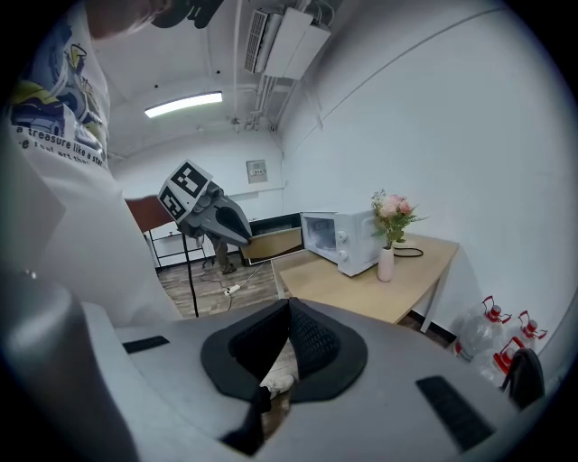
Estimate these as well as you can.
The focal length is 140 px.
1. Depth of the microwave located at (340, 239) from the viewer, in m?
0.47
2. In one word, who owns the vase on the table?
Unknown
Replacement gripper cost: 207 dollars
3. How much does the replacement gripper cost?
The replacement gripper costs 207 dollars.
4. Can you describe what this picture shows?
A wide-angle view from a gripper shows a white-walled room with a wooden table holding a microwave and a vase of flowers, another gripper with black-and-white markers, and part of a person in a white printed shirt on the left.
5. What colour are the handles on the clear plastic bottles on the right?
The handles are red.
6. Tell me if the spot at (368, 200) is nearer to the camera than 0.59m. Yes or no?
no
